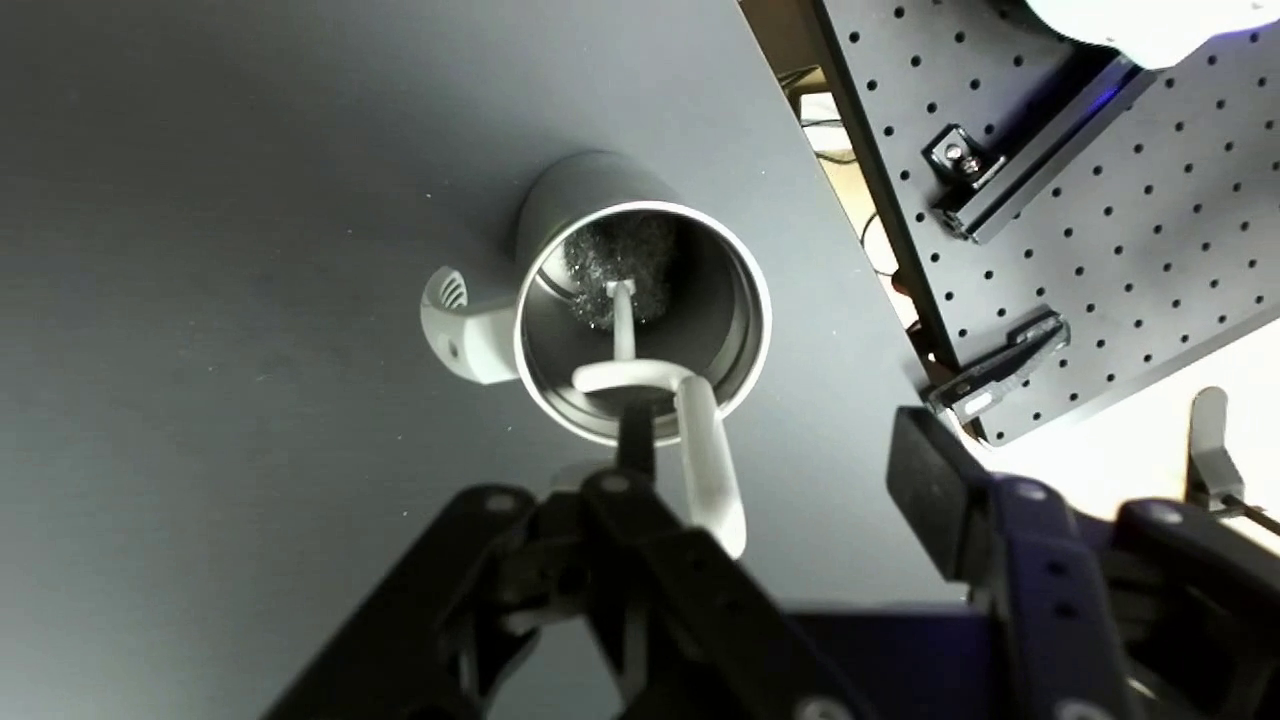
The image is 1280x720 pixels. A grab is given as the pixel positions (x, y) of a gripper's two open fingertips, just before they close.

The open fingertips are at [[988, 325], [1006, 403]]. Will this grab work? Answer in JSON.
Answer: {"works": true}

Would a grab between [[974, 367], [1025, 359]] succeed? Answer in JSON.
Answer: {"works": false, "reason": "too_narrow"}

